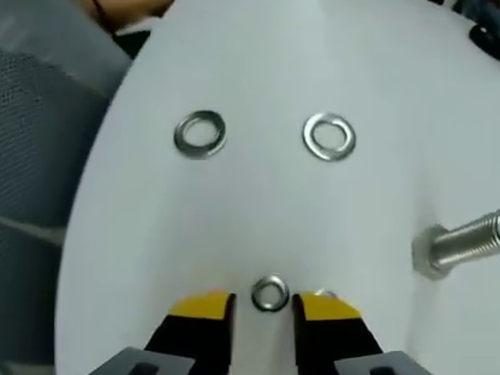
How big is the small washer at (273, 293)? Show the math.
Physical size ≈ 1.9 cm
Endpoints: (251, 293), (289, 293)
Apparent size = 289 - 251 = 38 px
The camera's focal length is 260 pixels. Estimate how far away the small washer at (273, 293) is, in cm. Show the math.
Depth = focal length × physical size / apparent size = 260 × 1.9 / 38 = 13.0 cm
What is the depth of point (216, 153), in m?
0.157
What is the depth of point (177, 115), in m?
0.170
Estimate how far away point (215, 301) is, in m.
0.091
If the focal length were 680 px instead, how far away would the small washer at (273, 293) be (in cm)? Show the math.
Depth = focal length × physical size / apparent size = 680 × 1.9 / 38 = 34.0 cm
